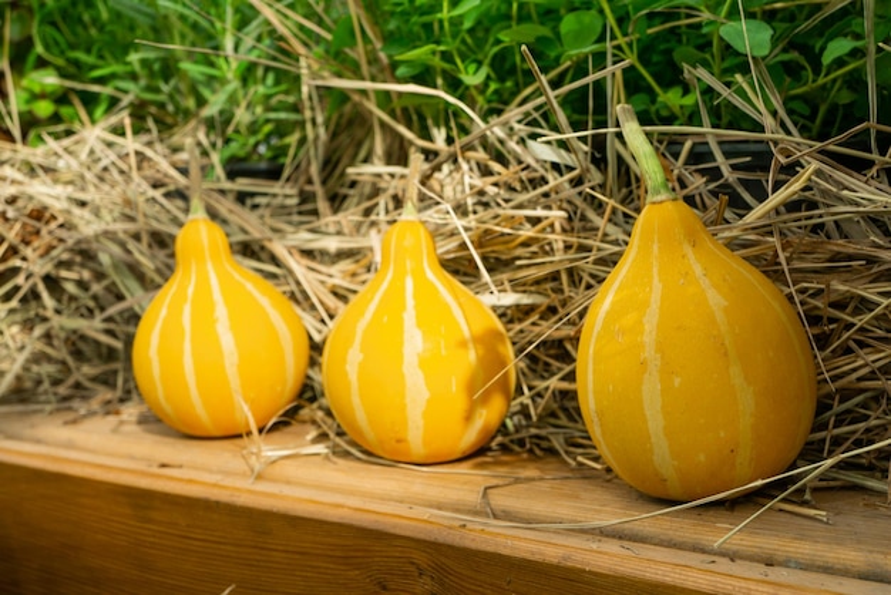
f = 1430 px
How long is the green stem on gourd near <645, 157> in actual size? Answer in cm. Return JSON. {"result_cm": 4.1}
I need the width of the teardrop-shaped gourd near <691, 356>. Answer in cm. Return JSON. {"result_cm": 8.7}
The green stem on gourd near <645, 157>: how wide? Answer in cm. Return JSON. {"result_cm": 0.8}
